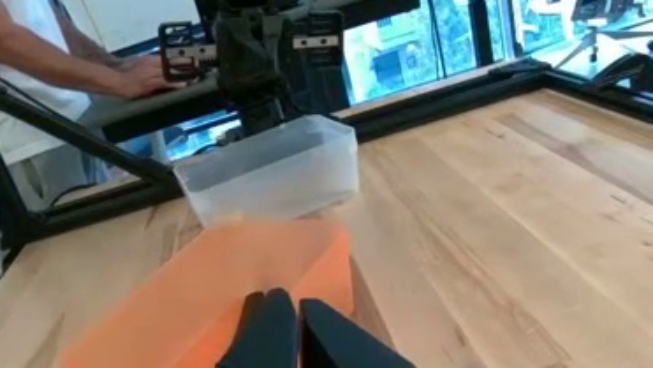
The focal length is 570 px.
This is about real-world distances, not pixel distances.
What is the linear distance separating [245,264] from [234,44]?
0.699 ft

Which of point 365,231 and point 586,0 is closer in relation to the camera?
point 365,231

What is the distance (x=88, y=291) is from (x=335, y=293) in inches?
11.56

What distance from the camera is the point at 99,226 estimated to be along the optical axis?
72.6cm

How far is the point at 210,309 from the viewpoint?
44.7cm

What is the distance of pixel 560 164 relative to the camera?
565mm

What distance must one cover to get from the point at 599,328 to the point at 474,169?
269mm

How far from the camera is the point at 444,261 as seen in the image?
460mm

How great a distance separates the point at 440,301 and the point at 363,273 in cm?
7.8

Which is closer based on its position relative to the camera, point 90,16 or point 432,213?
point 432,213

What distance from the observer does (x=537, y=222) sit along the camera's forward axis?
481 mm

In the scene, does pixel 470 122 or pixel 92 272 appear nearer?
pixel 92 272

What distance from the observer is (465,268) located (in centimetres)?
44.3

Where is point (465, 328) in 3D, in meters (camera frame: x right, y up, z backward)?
(0.089, -0.095, -0.380)

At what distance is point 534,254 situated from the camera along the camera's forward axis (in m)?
0.440

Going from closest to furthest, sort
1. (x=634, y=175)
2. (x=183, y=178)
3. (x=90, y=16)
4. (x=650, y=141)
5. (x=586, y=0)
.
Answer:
(x=634, y=175) < (x=650, y=141) < (x=183, y=178) < (x=90, y=16) < (x=586, y=0)

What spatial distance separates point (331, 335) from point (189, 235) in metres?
0.565

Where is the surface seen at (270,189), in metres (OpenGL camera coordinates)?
(-0.056, -0.005, -0.552)

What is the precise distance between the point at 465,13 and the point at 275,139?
2.262m

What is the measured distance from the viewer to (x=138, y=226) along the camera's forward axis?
688 mm

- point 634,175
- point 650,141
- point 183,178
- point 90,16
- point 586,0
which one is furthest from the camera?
point 586,0

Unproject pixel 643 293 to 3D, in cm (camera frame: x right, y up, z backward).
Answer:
(19.4, -6.9, -37.6)

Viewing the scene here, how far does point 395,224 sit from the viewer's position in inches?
21.04
